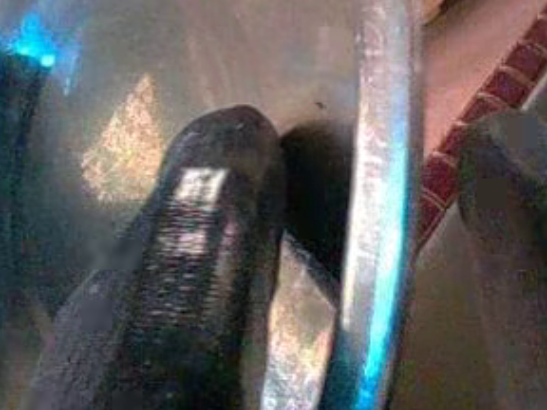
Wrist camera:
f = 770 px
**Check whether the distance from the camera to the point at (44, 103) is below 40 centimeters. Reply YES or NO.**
YES

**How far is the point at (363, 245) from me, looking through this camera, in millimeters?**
The depth of the point at (363, 245) is 66 millimeters.

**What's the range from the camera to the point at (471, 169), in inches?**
From where the picture was taken, the point at (471, 169) is about 3.8 inches away.

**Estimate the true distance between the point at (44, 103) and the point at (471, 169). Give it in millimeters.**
A straight line from the point at (44, 103) to the point at (471, 169) would be 106 millimeters long.

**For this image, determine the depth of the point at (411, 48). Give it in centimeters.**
The z-distance from the camera to the point at (411, 48) is 6.7 centimeters.

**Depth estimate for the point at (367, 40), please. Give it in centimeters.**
The estimated depth of the point at (367, 40) from the camera is 6.9 centimeters.

